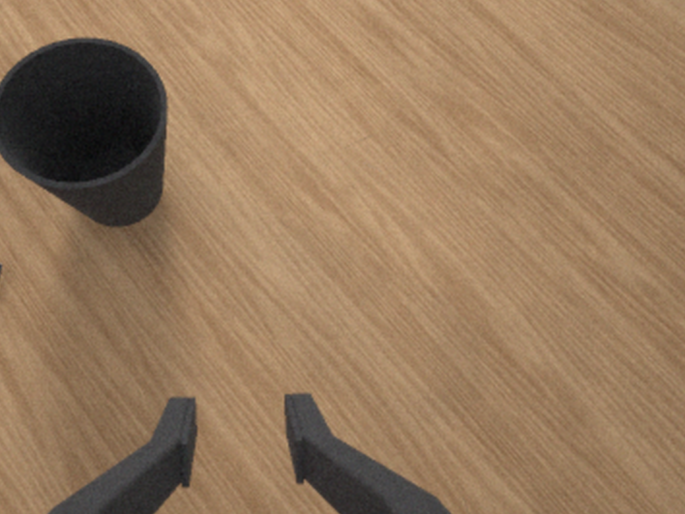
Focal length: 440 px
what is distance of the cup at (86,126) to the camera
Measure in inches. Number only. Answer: 9.1
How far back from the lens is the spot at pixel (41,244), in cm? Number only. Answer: 23.5
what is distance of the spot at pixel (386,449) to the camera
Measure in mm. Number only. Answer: 268
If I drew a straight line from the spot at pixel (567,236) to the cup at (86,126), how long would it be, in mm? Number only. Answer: 322
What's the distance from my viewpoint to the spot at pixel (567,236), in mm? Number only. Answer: 339
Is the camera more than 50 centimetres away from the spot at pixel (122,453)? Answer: No.
